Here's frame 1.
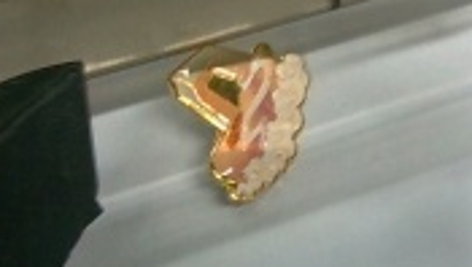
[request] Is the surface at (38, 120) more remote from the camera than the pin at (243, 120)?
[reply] no
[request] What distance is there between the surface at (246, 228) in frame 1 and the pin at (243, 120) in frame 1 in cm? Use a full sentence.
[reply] Taking depth into account, the surface at (246, 228) in frame 1 and the pin at (243, 120) in frame 1 are 2.3cm apart.
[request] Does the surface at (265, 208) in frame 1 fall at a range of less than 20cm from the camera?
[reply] yes
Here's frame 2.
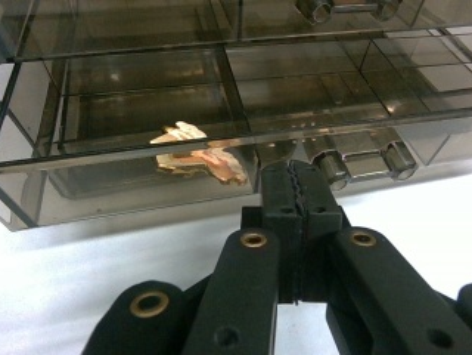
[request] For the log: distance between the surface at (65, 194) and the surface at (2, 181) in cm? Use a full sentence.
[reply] distance from the surface at (65, 194) to the surface at (2, 181) is roughly 1.5cm
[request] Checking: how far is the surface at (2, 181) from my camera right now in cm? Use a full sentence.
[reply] The image puts the surface at (2, 181) at a depth of 8.4cm.
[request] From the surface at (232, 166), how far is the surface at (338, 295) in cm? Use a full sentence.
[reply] The Euclidean distance from the surface at (232, 166) to the surface at (338, 295) measures 4.9cm.
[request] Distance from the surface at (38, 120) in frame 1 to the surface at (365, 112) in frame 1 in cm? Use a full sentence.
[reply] Between the surface at (365, 112) in frame 1 and the surface at (38, 120) in frame 1, the distance is 8.0cm.
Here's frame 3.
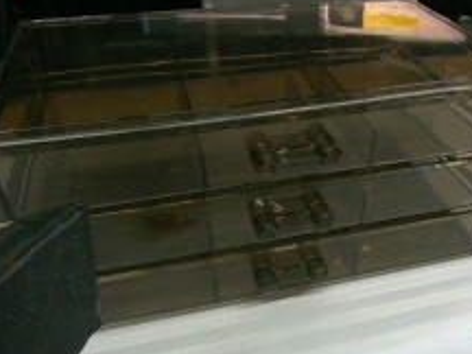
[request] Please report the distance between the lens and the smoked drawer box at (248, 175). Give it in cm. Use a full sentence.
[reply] The smoked drawer box at (248, 175) sits 19.4cm from the camera.
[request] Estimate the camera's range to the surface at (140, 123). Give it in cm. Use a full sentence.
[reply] From the viewpoint of this photo, the surface at (140, 123) is 17.6cm away.
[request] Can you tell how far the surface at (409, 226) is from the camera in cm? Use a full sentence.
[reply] Looking through the camera, the surface at (409, 226) is about 22.9cm away.
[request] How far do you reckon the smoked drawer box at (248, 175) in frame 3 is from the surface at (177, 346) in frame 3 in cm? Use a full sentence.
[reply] The straight-line distance between the smoked drawer box at (248, 175) in frame 3 and the surface at (177, 346) in frame 3 is 8.8cm.
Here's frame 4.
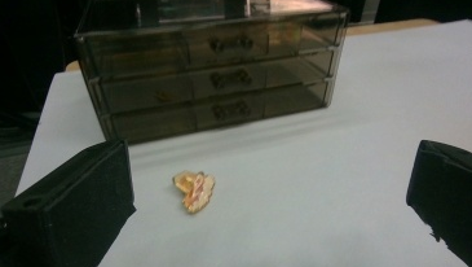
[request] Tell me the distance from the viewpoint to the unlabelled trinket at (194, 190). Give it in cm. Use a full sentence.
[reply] The unlabelled trinket at (194, 190) appears at a camera distance of 21.2cm.
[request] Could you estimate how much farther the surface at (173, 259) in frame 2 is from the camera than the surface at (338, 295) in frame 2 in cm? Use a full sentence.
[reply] Along the optical axis, the surface at (173, 259) in frame 2 lies beyond the surface at (338, 295) in frame 2 by 7.0cm.
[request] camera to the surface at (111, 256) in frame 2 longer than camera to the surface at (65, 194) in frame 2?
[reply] yes
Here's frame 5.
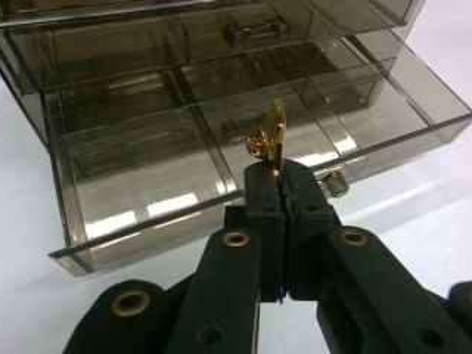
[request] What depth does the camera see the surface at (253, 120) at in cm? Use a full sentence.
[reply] In this image, the depth of the surface at (253, 120) is roughly 21.9cm.
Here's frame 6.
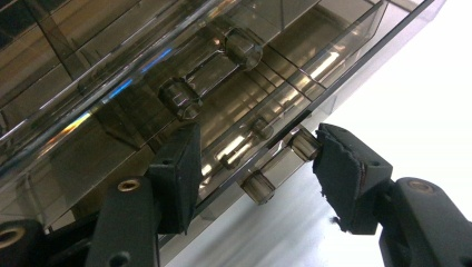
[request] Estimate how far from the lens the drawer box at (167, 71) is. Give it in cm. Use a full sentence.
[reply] The drawer box at (167, 71) appears at a camera distance of 7.1cm.
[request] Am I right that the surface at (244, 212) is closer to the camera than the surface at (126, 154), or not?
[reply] no
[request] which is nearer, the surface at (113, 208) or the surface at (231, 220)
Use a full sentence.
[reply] Of the two, the surface at (113, 208) and the surface at (231, 220), the one nearest the camera is the surface at (113, 208).
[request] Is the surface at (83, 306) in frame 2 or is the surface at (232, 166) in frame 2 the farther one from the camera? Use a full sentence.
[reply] Comparing how far the surface at (83, 306) in frame 2 and the surface at (232, 166) in frame 2 are from the camera, the farther is the surface at (83, 306) in frame 2.
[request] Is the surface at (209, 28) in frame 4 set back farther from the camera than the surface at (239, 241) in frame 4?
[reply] yes
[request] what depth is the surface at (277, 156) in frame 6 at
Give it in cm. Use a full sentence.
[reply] The depth at the surface at (277, 156) in frame 6 is 9.1cm.
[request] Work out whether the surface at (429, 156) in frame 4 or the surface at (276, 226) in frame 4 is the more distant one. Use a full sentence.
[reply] Between the surface at (429, 156) in frame 4 and the surface at (276, 226) in frame 4, the greater distance from the camera belongs to the surface at (276, 226) in frame 4.
